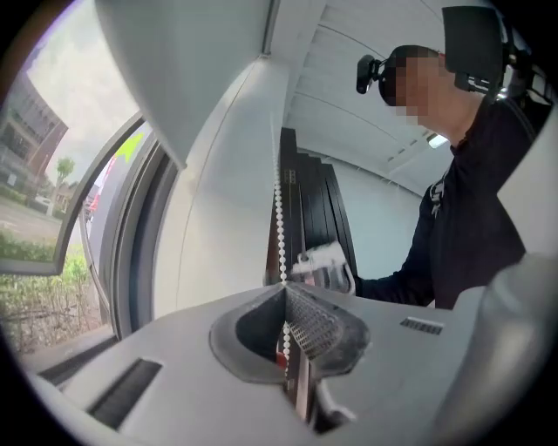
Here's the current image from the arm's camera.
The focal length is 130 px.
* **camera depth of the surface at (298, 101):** 112 cm
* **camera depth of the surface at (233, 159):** 31 cm
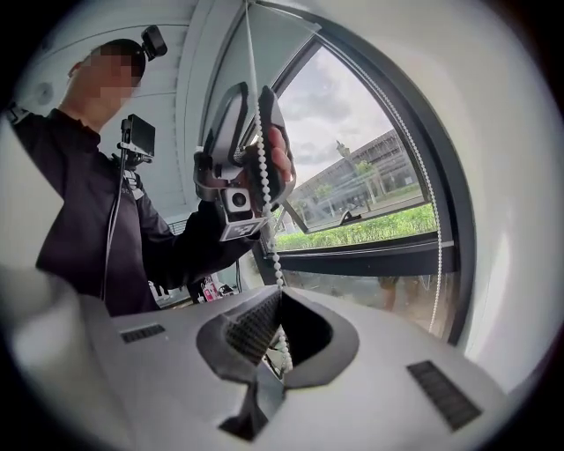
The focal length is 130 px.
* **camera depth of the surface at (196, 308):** 6 cm
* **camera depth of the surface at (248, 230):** 19 cm
